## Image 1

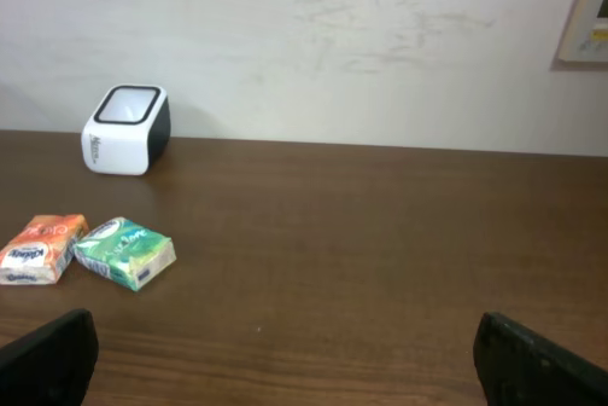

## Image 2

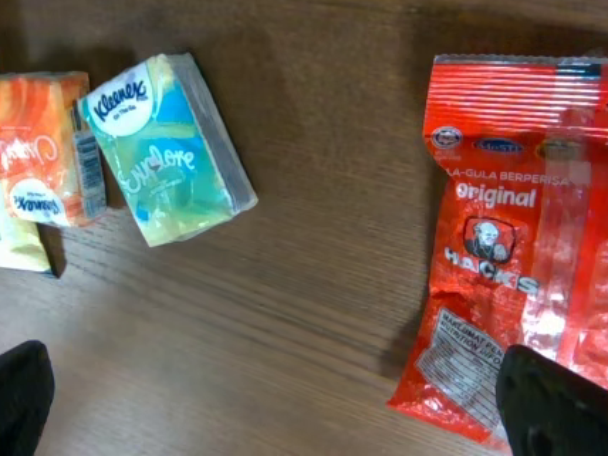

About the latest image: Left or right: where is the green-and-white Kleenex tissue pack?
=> left
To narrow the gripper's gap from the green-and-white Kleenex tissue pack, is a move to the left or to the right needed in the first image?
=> left
